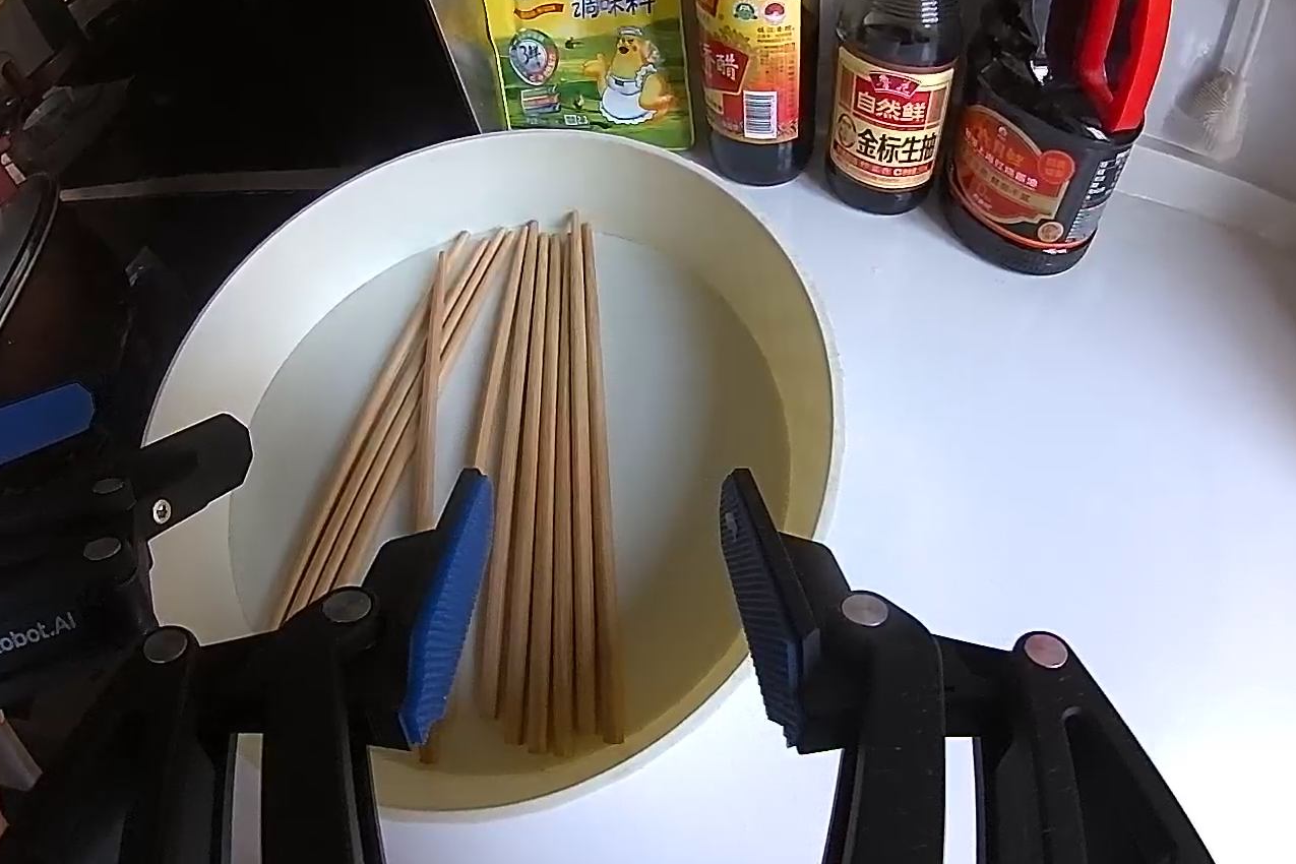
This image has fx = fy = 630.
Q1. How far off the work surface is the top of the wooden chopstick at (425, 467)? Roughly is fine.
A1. It reaches 33 mm.

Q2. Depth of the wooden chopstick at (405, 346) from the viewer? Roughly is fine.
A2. It's roughly 292 mm from the lens.

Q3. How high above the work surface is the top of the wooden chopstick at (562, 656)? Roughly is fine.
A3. It reaches 28 mm.

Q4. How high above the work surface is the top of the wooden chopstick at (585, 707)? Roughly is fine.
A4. Its top is 34 mm up.

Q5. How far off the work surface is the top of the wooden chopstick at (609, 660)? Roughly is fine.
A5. It reaches 30 mm.

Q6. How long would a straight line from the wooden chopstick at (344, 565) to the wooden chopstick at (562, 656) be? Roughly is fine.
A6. 100 mm

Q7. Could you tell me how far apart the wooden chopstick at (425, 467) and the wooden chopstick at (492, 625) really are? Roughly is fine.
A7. Around 75 mm.

